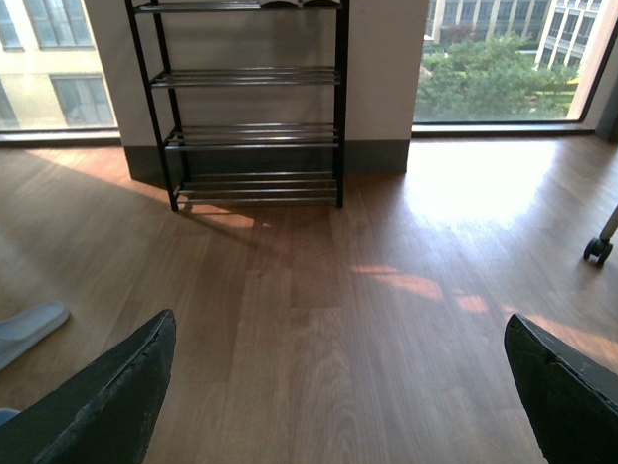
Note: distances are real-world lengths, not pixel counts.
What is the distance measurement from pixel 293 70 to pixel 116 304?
0.794 m

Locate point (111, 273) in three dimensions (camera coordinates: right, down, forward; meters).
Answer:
(-0.453, 0.095, 0.906)

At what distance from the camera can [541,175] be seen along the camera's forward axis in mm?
1388

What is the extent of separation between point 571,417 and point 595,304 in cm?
92.7

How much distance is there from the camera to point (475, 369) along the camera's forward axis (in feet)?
2.232

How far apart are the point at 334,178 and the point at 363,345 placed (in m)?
0.692

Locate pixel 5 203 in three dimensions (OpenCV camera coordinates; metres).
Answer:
(-0.910, -0.085, 1.176)

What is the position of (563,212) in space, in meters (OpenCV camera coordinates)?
(0.756, -0.058, 1.167)

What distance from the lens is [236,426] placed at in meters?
0.600

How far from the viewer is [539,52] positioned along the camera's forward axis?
156.5cm

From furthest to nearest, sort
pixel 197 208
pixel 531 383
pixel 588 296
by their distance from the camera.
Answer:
pixel 197 208
pixel 588 296
pixel 531 383

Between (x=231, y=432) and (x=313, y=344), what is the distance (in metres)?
0.211

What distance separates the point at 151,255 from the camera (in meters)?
0.968

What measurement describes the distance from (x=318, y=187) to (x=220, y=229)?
365mm

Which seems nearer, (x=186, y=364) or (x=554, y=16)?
(x=186, y=364)

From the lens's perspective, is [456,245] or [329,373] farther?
[456,245]

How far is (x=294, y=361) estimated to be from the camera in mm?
701

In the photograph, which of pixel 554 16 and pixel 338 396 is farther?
pixel 554 16

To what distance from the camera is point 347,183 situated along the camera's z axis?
1.320 meters

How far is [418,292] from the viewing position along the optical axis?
33.52 inches

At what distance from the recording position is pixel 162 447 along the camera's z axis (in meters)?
0.574

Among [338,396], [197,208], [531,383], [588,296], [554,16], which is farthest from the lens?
[554,16]

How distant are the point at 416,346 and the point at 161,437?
45.1 cm
